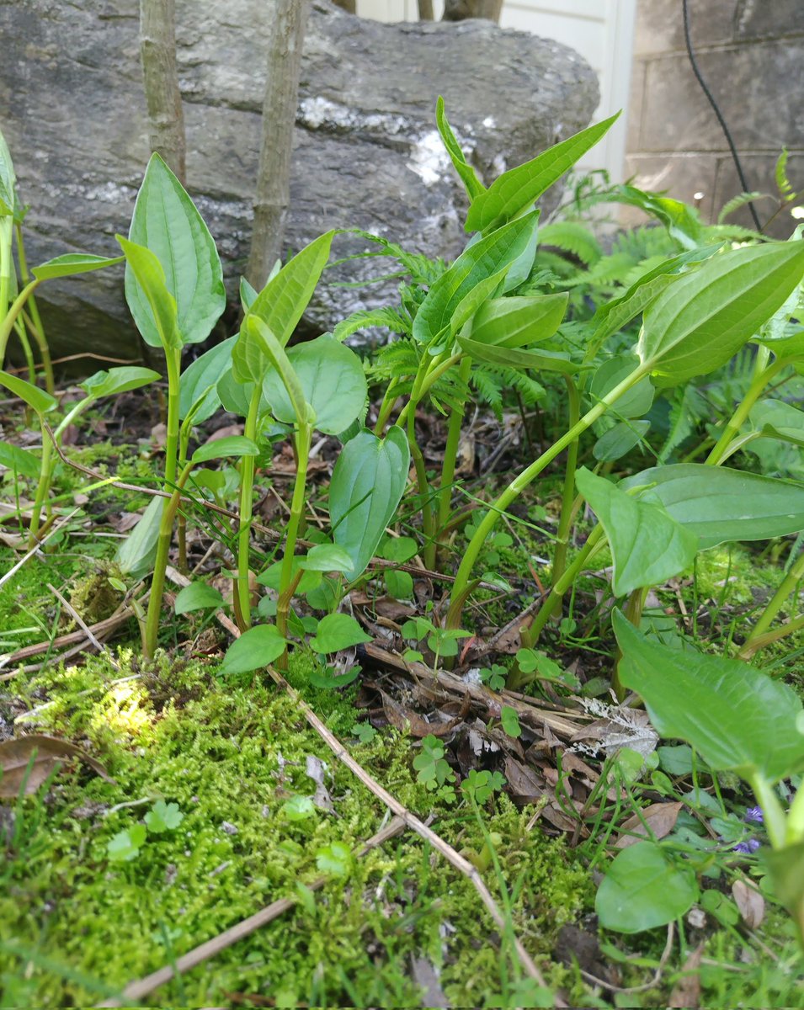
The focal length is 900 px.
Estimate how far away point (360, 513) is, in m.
0.402
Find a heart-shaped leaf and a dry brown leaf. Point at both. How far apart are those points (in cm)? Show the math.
Heart-shaped leaf: pixel (176, 258), depth ≈ 39.5 cm
Dry brown leaf: pixel (653, 821), depth ≈ 37.1 cm
Difference across the image ≈ 31.3 cm
Depth difference = 39.5 − 37.1 = 2.4 cm
Distance = √(difference across the image² + depth difference²) = √(31.3² + 2.4²) = 31.4 cm
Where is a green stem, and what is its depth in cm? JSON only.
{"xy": [521, 486], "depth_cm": 39.6}
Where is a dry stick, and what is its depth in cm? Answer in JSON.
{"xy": [387, 799], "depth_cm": 36.9}
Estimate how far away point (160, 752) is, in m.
0.372
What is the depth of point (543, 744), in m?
0.403
